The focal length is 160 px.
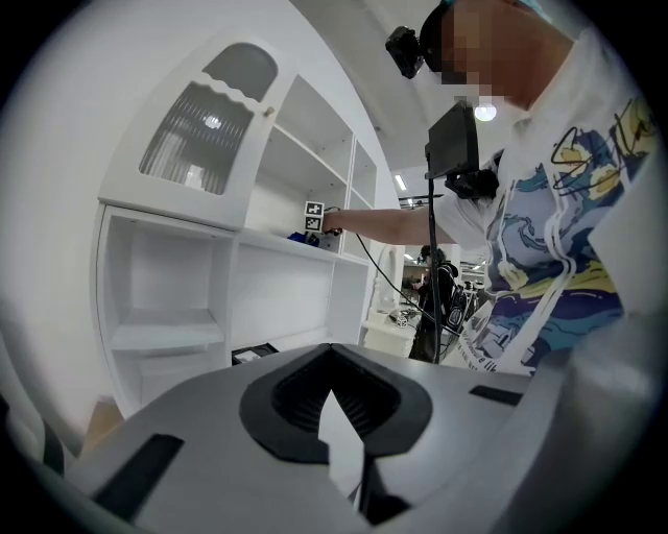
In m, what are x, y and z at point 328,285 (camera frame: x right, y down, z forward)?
(-0.021, 0.115, 0.973)

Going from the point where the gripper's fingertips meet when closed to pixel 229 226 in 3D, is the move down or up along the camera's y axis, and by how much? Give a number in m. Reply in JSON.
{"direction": "up", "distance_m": 0.138}

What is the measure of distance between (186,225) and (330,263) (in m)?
0.794

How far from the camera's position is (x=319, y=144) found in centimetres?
74.7

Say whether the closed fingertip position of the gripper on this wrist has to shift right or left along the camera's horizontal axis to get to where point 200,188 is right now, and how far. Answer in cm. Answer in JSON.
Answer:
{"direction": "left", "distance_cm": 26.6}

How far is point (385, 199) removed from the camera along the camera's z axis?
1.698 meters

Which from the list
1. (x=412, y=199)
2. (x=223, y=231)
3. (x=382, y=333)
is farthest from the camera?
(x=412, y=199)

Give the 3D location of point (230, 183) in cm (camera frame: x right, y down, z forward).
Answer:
(-21.3, -17.6, 27.5)

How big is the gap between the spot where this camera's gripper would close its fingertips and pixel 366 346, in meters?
1.464

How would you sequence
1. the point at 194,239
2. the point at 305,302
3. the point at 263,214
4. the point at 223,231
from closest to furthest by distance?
the point at 223,231 → the point at 194,239 → the point at 263,214 → the point at 305,302

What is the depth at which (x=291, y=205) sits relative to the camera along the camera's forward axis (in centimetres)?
71.4

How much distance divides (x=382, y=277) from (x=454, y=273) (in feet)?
2.465

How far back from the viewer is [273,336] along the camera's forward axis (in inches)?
26.87

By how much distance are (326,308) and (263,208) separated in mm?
677

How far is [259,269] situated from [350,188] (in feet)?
1.721

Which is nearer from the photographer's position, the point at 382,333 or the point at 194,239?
the point at 194,239

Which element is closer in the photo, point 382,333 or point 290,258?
point 290,258

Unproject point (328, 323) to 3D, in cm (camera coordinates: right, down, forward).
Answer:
(-2.2, 37.1, 98.9)

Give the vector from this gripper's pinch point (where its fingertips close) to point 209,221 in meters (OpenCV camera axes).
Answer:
(-0.247, -0.142, 0.147)

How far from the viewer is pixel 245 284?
1.871 feet

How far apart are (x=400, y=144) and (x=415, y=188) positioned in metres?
1.529

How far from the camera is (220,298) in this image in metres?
0.339

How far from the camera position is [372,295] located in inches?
61.26

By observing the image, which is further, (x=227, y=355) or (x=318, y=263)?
(x=318, y=263)

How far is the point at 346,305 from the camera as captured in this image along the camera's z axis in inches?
36.65

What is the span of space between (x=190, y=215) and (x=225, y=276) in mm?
153

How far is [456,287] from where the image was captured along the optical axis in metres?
1.264
